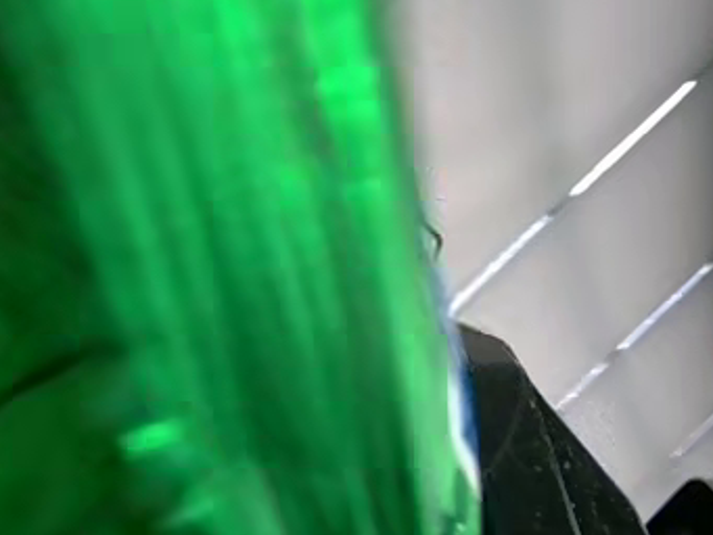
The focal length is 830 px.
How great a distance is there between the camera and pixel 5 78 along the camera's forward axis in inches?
2.14

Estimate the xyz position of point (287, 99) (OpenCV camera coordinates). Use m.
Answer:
(-0.005, -0.011, 0.055)

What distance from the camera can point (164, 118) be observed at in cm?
5.4

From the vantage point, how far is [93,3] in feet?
0.175

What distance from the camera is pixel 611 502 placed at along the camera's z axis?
0.071 meters

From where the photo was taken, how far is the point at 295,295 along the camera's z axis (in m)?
0.058

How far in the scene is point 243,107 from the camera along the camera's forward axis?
0.179ft

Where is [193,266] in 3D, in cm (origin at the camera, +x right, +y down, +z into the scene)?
(-1.1, 0.0, 5.6)

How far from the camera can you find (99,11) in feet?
0.176

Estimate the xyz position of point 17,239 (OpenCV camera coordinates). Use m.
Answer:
(-0.023, -0.002, 0.056)

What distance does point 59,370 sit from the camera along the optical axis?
0.058 meters

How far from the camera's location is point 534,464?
0.069 m
